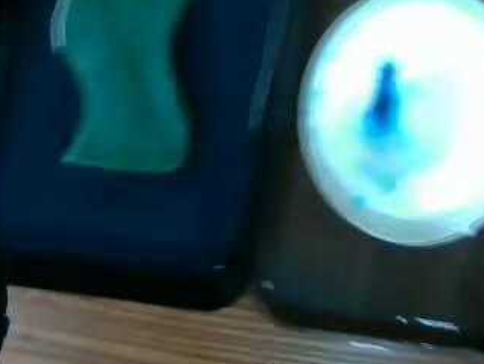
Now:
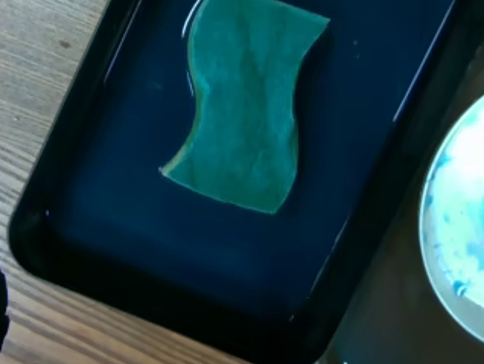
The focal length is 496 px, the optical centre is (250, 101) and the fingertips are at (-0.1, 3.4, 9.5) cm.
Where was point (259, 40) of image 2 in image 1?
[126, 20]
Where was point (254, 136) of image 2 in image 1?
[142, 106]
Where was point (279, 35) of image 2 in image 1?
[144, 12]
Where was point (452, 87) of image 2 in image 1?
[304, 26]
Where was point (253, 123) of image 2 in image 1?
[138, 96]
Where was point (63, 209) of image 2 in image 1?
out of view
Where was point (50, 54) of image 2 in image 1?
out of view
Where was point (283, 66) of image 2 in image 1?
[153, 38]
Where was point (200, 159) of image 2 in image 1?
[98, 139]
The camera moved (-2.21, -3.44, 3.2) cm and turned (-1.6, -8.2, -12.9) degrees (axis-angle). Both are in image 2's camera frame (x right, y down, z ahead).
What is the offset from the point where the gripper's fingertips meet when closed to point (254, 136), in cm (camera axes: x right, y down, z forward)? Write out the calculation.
Same point in image 1: (142, 106)
Lens distortion: small
Corrected for the turn = (142, 106) rotated by (1.6, 8.2, 12.9) degrees = (217, 76)
Disparity in y = 76 - 136 = -60 px
Pixels from centre = 76 - 101 = -25 px
Depth = (focal length * move down - pixels from centre * move ahead) / disparity = (496 * (-3.44) - (-25) * 3.2) / (-60) = (-1706.24 - (-80)) / (-60) = -1626.24 / (-60) = 27.1 cm
Right of the camera = (x - centre x) * depth / focal length = (254 - 250) * 27.1 / 496 = 0.2 cm
Down from the camera = (y - centre y) * depth / focal length = (136 - 101) * 27.1 / 496 = 1.9 cm
Offset = (right, down, depth) - fingertips = (0.2, 1.9, 27.1) - (-0.1, 3.4, 9.5) = (0.3, -1.5, 17.6) cm
Would closing now pinch that exact spot? no
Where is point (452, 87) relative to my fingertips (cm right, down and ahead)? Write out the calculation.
Same point in image 1: (304, 26)
Lens distortion: small
Corrected for the turn = (304, 26) rotated by (1.6, 8.2, 12.9) degrees = (395, 32)
Disparity in x = 395 - 452 = -57 px
Pixels from centre = 395 - 250 = 145 px
Depth = (focal length * move right - pixels from centre * move ahead) / disparity = (496 * (-2.21) - 145 * 3.2) / (-57) = (-1096.16 - 464) / (-57) = -1560.16 / (-57) = 27.4 cm
Right of the camera = (x - centre x) * depth / focal length = (452 - 250) * 27.4 / 496 = 11.2 cm
Down from the camera = (y - centre y) * depth / focal length = (87 - 101) * 27.4 / 496 = -0.8 cm
Offset = (right, down, depth) - fingertips = (11.2, -0.8, 27.4) - (-0.1, 3.4, 9.5) = (11.3, -4.2, 17.9) cm
Would closing now pinch that exact spot? no
